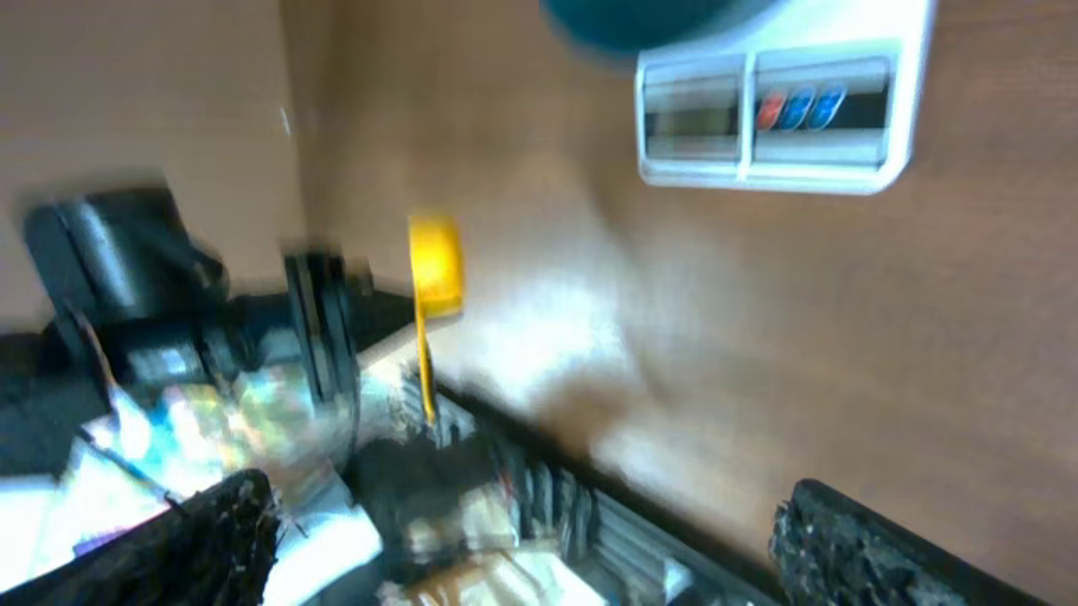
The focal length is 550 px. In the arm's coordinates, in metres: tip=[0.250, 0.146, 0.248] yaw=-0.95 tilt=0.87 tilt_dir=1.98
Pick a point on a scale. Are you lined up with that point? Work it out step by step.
Scale: at (777, 100)
Going straight down, the gripper lands at: (948, 283)
Error right in the picture ≈ -0.085 m
Error up in the picture ≈ 0.087 m
Picture right, in the arm's axes = (cos(yaw), sin(yaw)) = (cos(-0.95), sin(-0.95)) = (0.582, -0.813)
Picture up, in the arm's axes = (-sin(yaw), cos(yaw)) = (0.813, 0.582)
Move = error right · picture right + error up · picture up = -0.085 · (0.582, -0.813) + 0.087 · (0.813, 0.582) = (0.021, 0.120) m
Target = tip + move = (0.250, 0.146) + (0.021, 0.120) = (0.271, 0.266) m
Distance to move = √(0.021² + 0.120²) = 0.122 m
Lined up (within 0.02 m)? 0.122 ≥ 0.02, so no
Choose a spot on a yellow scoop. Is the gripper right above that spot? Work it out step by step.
Yellow scoop: at (432, 229)
Going straight down, the gripper lands at: (948, 283)
Error right in the picture ≈ -0.241 m
Error up in the picture ≈ 0.011 m
Picture right, in the arm's axes = (cos(yaw), sin(yaw)) = (cos(-0.95), sin(-0.95)) = (0.582, -0.813)
Picture up, in the arm's axes = (-sin(yaw), cos(yaw)) = (0.813, 0.582)
Move = error right · picture right + error up · picture up = -0.241 · (0.582, -0.813) + 0.011 · (0.813, 0.582) = (-0.131, 0.202) m
Target = tip + move = (0.250, 0.146) + (-0.131, 0.202) = (0.119, 0.348) m
Distance to move = √((-0.131)² + 0.202²) = 0.241 m
Lined up (within 0.02 m)? 0.241 ≥ 0.02, so no
